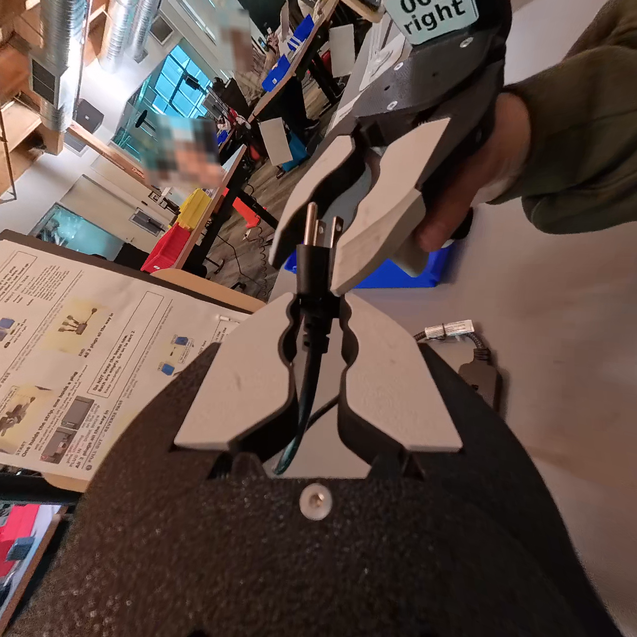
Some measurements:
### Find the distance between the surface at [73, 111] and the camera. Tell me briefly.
Maybe 454.7cm.

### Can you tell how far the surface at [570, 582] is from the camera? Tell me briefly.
It's 4.3cm away.

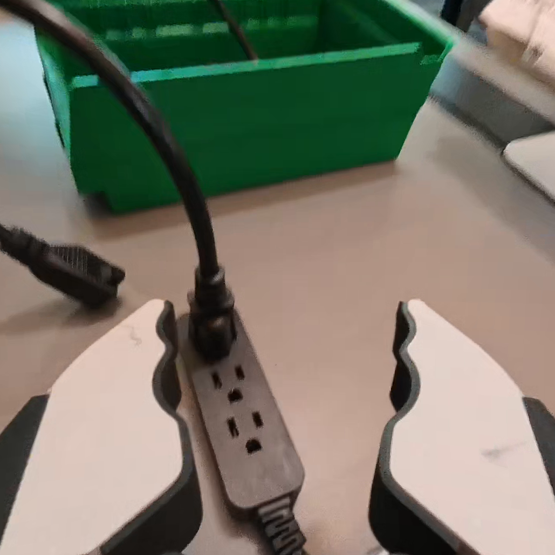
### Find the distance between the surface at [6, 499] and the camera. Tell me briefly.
Maybe 6.5cm.

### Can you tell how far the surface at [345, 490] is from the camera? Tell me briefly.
It's 21.3cm away.

